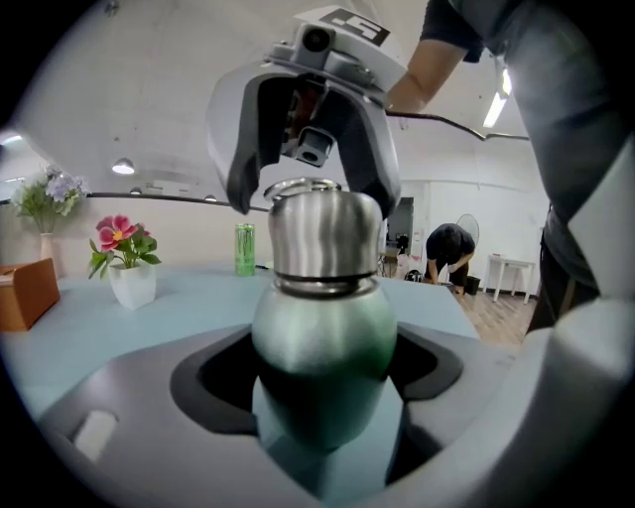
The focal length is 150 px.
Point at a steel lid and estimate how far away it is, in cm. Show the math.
Position in the image: (326, 236)
Edge pixels: (325, 190), (325, 282)
Size in pixels = 282 − 190 = 92 px
Actual size ≈ 4.0 cm
Depth = focal length × actual size ÷ size in pixels = 150 × 4.0 ÷ 92 = 6.5 cm
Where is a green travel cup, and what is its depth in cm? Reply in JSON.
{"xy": [322, 337], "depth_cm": 6.0}
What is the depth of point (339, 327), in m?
0.062
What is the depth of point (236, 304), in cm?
23.4
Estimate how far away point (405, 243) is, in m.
3.580
